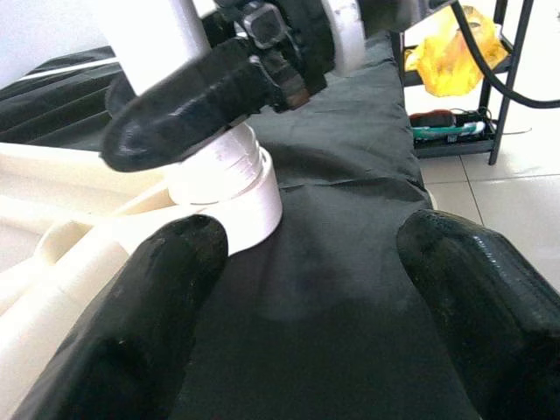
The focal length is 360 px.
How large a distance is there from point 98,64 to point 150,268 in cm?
59.6

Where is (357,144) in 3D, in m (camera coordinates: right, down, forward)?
(0.052, -0.045, 0.256)

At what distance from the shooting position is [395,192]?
21.3 centimetres

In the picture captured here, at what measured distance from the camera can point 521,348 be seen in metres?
0.058

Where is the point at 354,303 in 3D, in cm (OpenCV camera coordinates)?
(3.2, 4.3, 16.1)

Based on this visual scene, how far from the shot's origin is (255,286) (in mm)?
181

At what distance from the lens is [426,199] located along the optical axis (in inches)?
8.32

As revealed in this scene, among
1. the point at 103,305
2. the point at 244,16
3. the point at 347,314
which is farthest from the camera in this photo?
the point at 347,314

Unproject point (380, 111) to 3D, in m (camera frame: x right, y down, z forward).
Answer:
(0.078, -0.079, 0.291)

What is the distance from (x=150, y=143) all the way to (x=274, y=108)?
4.7cm

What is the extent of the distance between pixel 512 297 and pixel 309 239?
0.454ft

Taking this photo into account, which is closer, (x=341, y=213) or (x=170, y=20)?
(x=170, y=20)

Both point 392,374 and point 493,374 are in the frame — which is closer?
point 493,374

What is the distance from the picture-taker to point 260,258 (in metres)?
0.195

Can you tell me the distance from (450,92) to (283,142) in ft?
2.440

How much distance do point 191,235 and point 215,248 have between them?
0.039ft

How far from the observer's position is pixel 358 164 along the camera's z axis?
0.237m

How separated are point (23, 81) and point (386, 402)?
68.4 cm

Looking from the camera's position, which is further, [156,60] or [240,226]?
[240,226]

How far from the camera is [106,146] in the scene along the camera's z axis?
119mm

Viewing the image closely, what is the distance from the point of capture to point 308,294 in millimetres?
170

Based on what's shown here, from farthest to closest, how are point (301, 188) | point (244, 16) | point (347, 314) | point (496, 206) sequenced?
point (496, 206)
point (301, 188)
point (347, 314)
point (244, 16)

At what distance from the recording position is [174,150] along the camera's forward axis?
0.121 m
